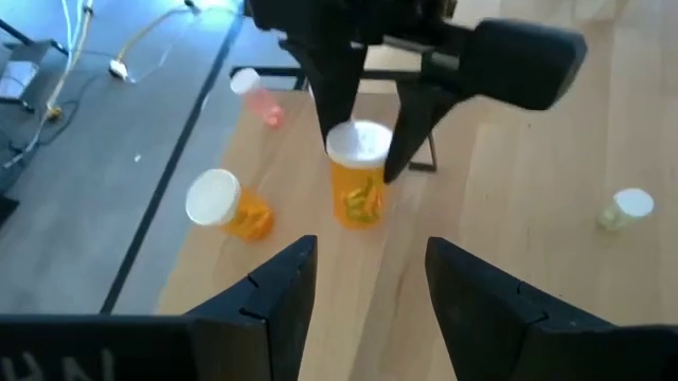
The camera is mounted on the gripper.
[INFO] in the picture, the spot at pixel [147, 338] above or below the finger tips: Below
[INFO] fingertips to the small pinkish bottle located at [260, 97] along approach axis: 23.9 centimeters
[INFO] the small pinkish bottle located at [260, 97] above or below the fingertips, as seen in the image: Above
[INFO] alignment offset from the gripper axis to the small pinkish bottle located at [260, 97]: Left: 8.8 centimeters and up: 3.0 centimeters
